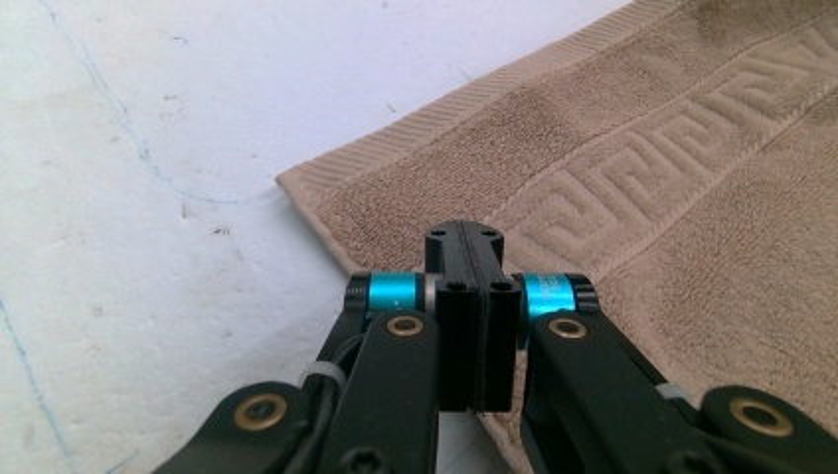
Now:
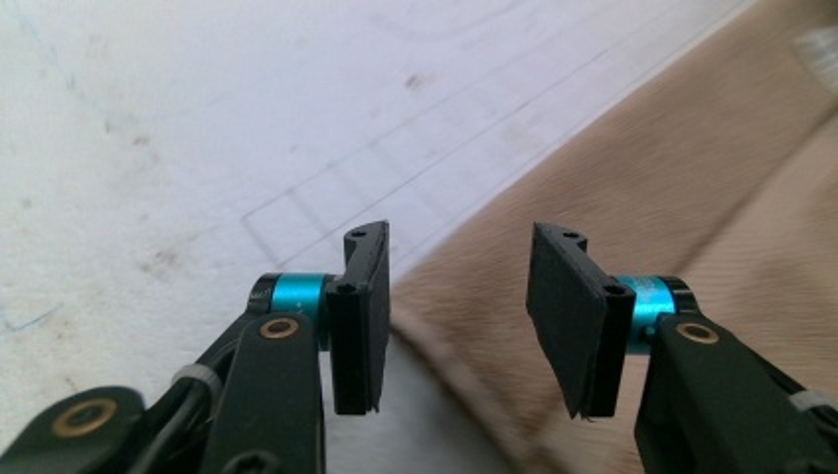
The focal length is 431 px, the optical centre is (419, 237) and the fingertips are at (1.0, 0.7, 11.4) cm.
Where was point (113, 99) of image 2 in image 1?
[190, 175]
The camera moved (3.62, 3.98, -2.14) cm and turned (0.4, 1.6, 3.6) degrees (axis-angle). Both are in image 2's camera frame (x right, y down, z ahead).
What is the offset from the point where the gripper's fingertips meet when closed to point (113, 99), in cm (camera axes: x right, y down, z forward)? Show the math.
Same point in image 1: (190, 175)
Lens distortion: small
With the camera's turn undone = (190, 175) rotated by (-0.4, -1.6, -3.6) degrees = (171, 192)
Parallax in y = 192 - 99 = 93 px
Pixels from centre = 192 - 237 = -45 px
Depth = (focal length * move down - pixels from centre * move ahead) / parallax = (431 * 3.98 - (-45) * (-2.14)) / 93 = (1715.38 - 96.3) / 93 = 1619.08 / 93 = 17.4 cm
Right of the camera = (x - centre x) * depth / focal length = (113 - 419) * 17.4 / 431 = -12.4 cm
Down from the camera = (y - centre y) * depth / focal length = (99 - 237) * 17.4 / 431 = -5.6 cm
From the fingertips = (right, down, depth) - fingertips = (-12.4, -5.6, 17.4) - (1.0, 0.7, 11.4) = (-13.4, -6.3, 6.0) cm
Would closing now pinch that exact spot? no
